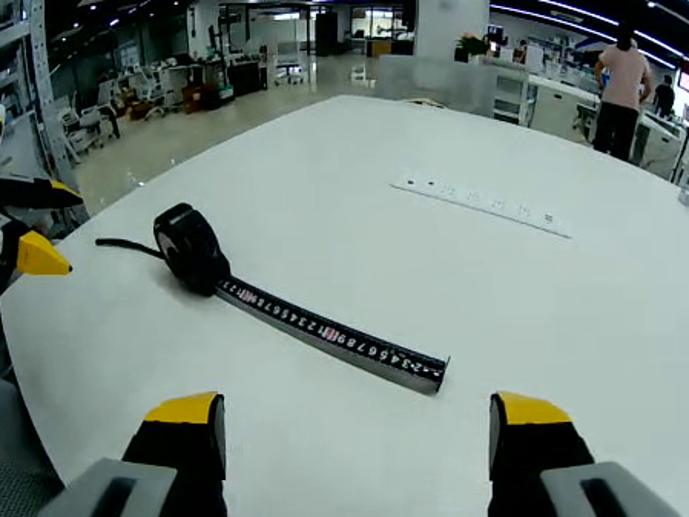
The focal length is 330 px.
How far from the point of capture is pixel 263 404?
0.238 meters

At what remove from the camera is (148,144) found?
3168mm

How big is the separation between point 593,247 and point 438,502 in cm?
41.3

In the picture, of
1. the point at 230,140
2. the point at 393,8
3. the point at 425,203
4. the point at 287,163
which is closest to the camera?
the point at 425,203

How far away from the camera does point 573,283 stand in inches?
12.90

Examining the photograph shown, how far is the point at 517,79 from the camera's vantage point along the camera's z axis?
2.263 m

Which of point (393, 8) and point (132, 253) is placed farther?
point (393, 8)

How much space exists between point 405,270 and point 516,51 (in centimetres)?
640.1

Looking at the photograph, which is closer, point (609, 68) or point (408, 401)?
point (408, 401)

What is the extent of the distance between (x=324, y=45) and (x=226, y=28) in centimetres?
198.7

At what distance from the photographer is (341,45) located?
5.322 meters

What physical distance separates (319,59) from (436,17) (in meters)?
2.346

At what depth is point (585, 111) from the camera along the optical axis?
235.7 cm

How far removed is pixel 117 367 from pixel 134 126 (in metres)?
5.231

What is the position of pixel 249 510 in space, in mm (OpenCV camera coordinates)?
(-69, 176, 169)

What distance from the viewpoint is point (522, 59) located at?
4.404 metres

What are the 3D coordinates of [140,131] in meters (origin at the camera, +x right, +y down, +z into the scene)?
(-2.952, -1.770, 3.715)

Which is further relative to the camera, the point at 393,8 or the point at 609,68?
the point at 393,8

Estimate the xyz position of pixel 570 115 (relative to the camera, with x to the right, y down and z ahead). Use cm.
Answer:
(212.5, -134.2, 230.6)

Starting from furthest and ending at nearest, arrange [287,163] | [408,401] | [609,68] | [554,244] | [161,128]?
[161,128]
[609,68]
[287,163]
[554,244]
[408,401]

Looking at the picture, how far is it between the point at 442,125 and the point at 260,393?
79.8 cm

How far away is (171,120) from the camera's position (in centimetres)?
395.0

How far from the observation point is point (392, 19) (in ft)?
16.234
